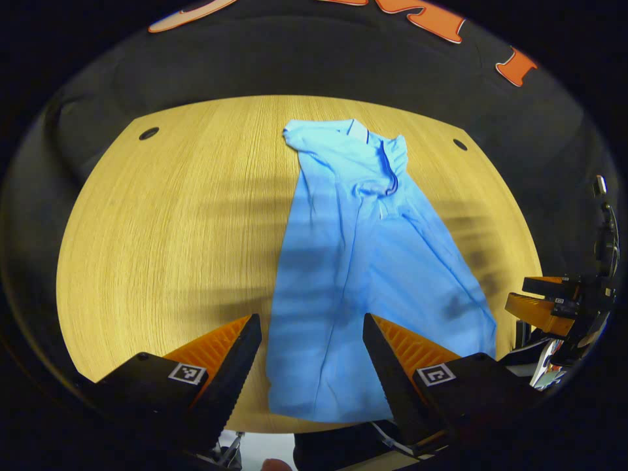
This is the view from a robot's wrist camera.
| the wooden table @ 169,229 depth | 25.6cm |
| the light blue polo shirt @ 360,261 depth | 25.1cm |
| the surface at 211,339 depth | 10.2cm |
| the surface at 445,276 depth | 25.2cm |
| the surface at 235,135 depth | 37.7cm |
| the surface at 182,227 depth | 25.9cm |
